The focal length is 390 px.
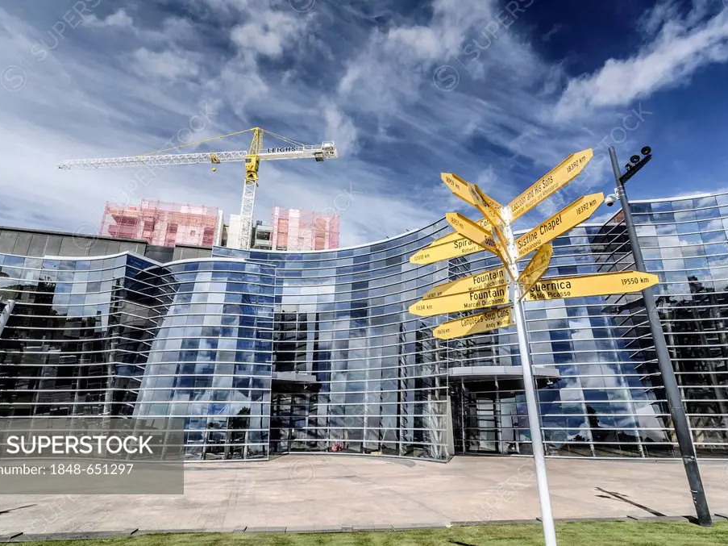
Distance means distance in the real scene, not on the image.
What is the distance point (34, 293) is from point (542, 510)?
147ft

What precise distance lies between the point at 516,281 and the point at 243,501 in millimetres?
13689

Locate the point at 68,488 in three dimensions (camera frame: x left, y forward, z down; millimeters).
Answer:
(13112, 17281, 9573)

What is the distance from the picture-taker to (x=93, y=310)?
3564cm

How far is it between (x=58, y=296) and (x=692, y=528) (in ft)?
149

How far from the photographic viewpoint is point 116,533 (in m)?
9.56

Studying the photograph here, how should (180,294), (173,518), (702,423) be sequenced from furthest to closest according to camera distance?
(180,294) > (702,423) > (173,518)

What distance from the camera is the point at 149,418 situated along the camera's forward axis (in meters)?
30.4

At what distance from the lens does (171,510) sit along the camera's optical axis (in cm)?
1306

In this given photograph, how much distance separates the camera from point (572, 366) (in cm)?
3016

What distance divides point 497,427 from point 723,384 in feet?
52.1

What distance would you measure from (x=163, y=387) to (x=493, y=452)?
2726 centimetres

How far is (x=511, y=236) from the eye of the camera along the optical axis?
6945 millimetres

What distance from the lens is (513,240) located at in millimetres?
6917

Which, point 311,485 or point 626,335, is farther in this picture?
point 626,335

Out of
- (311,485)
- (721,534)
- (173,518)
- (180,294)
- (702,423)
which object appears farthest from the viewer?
(180,294)

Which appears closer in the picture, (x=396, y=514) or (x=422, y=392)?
(x=396, y=514)

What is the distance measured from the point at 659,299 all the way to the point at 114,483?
124ft

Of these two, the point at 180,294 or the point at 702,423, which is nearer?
the point at 702,423

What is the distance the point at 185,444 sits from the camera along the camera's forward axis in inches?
1145

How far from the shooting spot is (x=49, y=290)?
1431 inches

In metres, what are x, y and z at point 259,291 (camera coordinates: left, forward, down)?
(9.69, 36.04, 1.74)

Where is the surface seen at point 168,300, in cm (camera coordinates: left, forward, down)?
(1793, 3565, 253)
